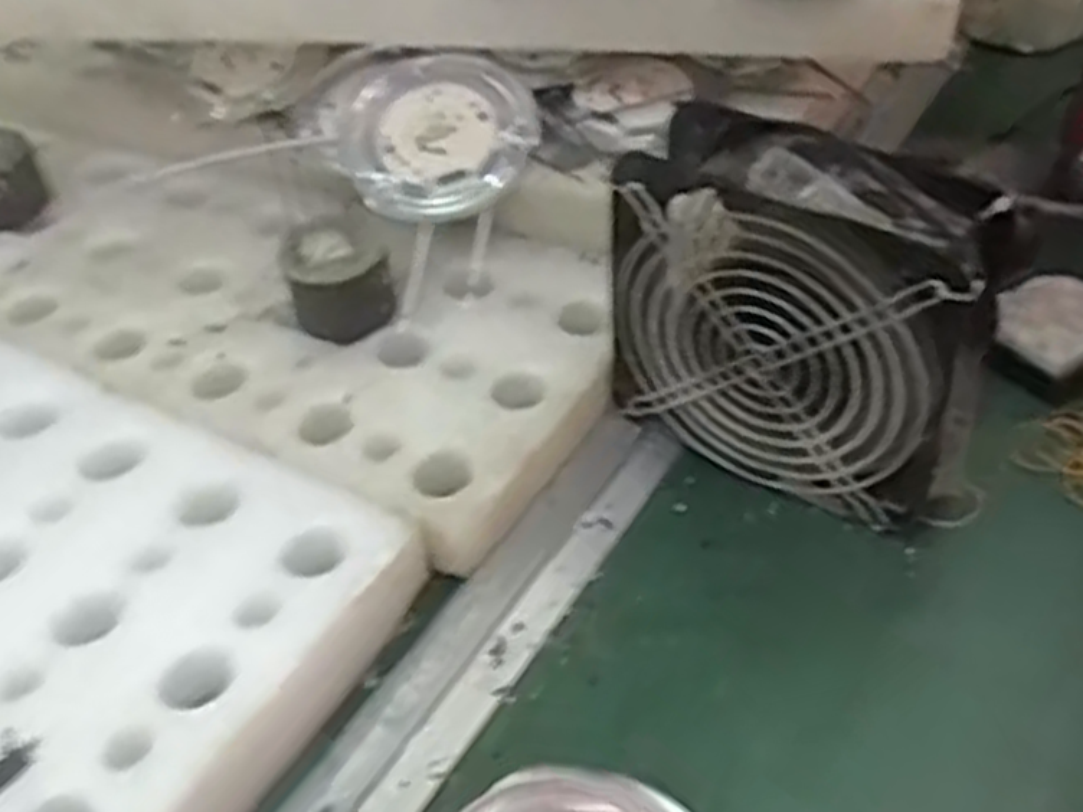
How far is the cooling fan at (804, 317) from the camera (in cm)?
47.2
